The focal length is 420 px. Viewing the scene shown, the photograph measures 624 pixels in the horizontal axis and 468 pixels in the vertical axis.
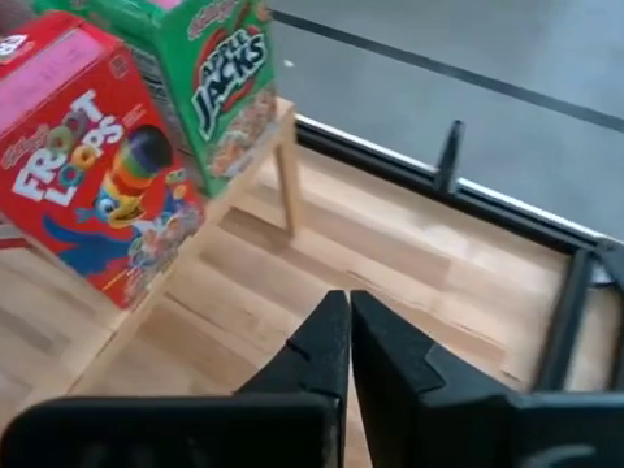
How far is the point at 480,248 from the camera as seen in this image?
0.43 metres

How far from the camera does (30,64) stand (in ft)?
0.46

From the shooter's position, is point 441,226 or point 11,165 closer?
point 11,165

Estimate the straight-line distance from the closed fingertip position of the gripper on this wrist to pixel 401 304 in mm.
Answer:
305

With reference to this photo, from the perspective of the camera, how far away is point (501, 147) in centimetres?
160.7

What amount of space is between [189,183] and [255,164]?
7.0cm

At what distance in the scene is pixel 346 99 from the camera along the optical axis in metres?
1.77

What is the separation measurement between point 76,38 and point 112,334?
145 mm

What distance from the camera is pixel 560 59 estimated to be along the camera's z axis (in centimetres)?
185.3

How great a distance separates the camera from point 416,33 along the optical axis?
6.463 ft

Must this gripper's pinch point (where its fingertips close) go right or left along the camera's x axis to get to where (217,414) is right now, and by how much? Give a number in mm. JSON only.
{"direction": "left", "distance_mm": 18}

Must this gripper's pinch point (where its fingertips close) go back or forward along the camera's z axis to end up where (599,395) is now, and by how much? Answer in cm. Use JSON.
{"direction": "back", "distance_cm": 7.2}

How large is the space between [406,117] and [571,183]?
2.152ft

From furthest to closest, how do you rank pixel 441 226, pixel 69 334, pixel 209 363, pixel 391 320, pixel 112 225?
pixel 441 226 > pixel 209 363 > pixel 69 334 > pixel 112 225 > pixel 391 320

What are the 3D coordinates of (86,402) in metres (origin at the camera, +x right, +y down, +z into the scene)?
(-0.019, 0.014, 0.035)

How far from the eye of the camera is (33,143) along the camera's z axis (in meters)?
0.14

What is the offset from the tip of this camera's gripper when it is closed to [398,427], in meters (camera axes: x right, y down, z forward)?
(0.003, 0.011, -0.044)

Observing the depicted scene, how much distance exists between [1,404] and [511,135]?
177.1 cm

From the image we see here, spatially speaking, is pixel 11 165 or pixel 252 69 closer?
pixel 11 165

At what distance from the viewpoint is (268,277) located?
16.57 inches

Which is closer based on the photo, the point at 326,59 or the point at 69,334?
the point at 69,334

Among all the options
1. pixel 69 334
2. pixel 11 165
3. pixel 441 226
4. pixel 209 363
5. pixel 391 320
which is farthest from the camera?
pixel 441 226

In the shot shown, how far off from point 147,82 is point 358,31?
2.04 meters

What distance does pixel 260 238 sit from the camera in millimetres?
444

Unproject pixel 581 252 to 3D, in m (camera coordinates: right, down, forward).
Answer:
(0.261, 0.018, 0.404)

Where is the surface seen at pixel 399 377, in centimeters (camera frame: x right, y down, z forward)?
(1.3, 2.2, 6.4)

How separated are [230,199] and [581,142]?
175.1cm
